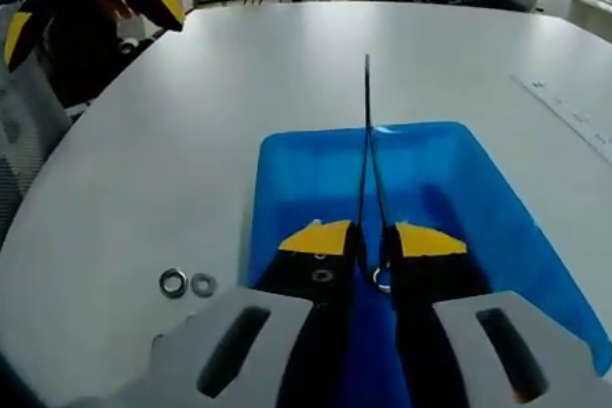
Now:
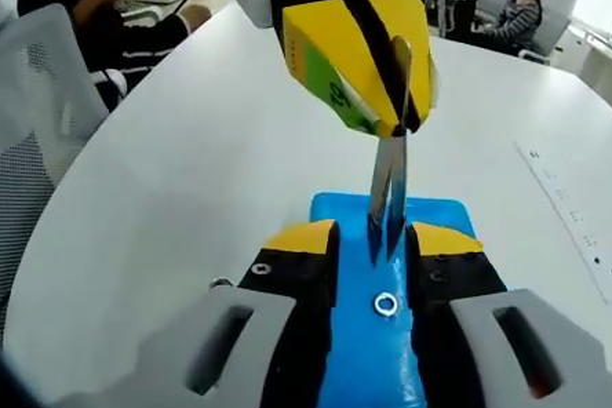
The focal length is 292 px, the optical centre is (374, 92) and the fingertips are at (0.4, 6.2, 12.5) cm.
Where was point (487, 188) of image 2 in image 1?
[494, 121]
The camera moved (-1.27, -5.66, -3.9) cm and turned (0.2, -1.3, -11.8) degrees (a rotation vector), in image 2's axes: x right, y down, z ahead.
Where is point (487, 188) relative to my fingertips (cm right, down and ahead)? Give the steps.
Same point in image 1: (494, 121)
Lens distortion: too large to triangulate
Depth ≈ 31.6 cm
Right of the camera ≈ 13.4 cm
Down from the camera ≈ 11.4 cm
Offset = (right, down, depth) - fingertips = (13.4, 11.4, 31.6) - (0.4, 6.2, 12.5) = (13.0, 5.2, 19.1) cm
Between the fingers? no
